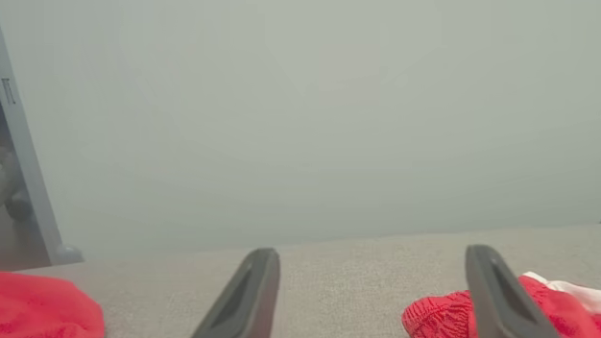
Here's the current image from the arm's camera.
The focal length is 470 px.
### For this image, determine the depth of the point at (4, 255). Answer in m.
1.423

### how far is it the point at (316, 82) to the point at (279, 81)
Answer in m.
0.051

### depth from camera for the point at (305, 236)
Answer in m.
0.780

